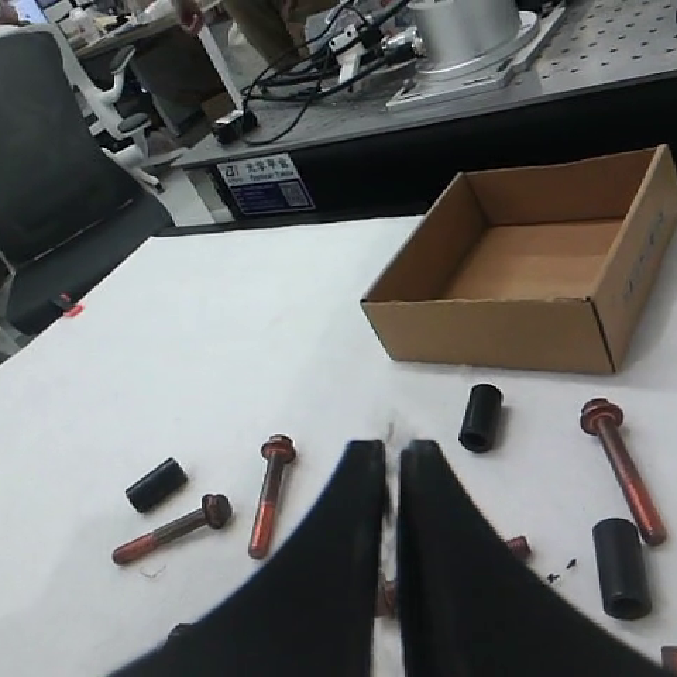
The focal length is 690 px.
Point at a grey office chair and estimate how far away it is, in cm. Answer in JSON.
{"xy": [30, 143], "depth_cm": 185.8}
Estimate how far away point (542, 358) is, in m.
0.377
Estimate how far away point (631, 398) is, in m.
0.345
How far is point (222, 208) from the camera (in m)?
0.855
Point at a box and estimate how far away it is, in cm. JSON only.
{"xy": [494, 334], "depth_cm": 38.3}
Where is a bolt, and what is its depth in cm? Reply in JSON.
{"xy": [621, 470], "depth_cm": 30.3}
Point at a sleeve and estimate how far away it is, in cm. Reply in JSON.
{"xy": [480, 419], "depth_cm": 35.4}
